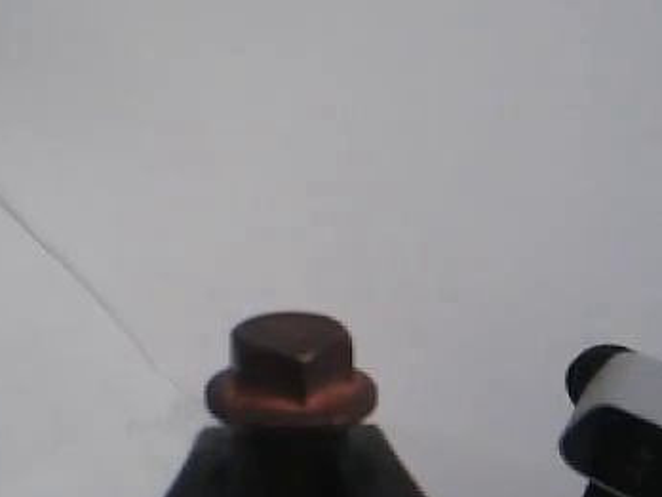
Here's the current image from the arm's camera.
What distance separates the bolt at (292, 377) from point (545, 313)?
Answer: Approximately 59.2 cm
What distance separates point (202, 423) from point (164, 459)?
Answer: Approximately 7.5 cm
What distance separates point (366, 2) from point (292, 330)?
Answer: Approximately 56.5 cm
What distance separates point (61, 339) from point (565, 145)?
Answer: Approximately 39.0 cm
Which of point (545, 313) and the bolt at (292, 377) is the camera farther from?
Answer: Point (545, 313)
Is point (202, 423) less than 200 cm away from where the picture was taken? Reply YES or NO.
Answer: YES
